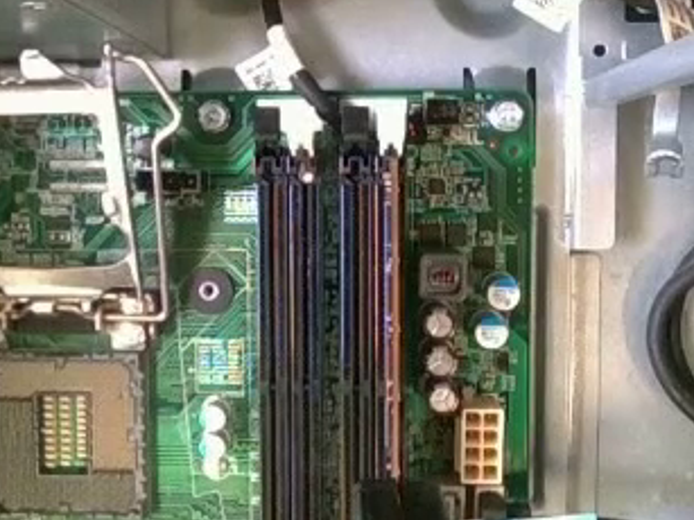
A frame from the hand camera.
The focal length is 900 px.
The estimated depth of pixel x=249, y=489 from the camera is 9.0 inches.
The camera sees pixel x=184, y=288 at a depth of 8.8 inches.
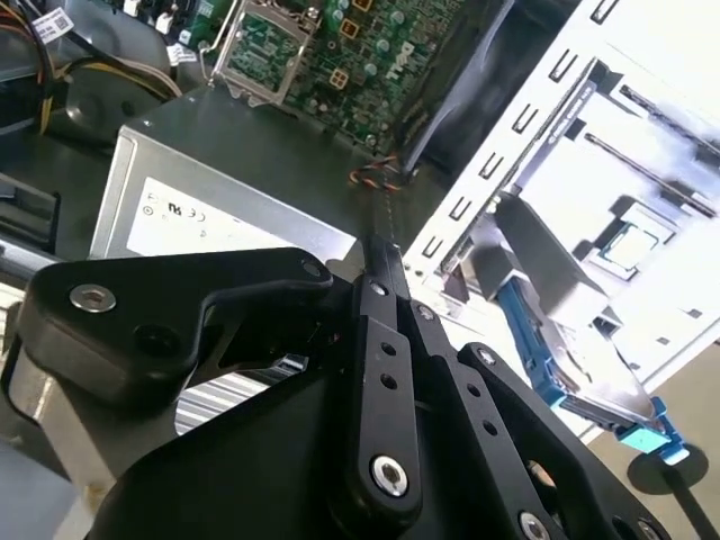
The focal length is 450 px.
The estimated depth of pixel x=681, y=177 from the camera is 13.9 inches.
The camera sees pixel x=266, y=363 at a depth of 4.2 inches.
